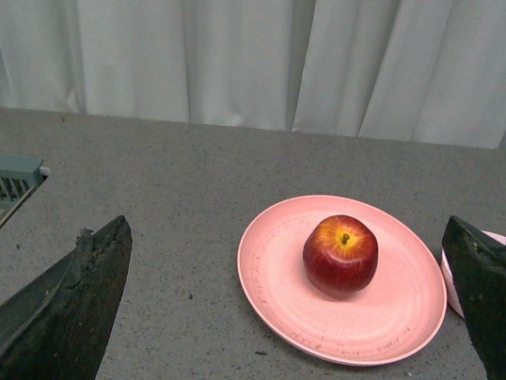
[request] Which direction, left or right, would you tug the apple to get it nearer the middle of the image?
[reply] left
[request] After mirroring the image left-to-right, on which side of the gripper, right or left, would the apple sit?
[reply] left
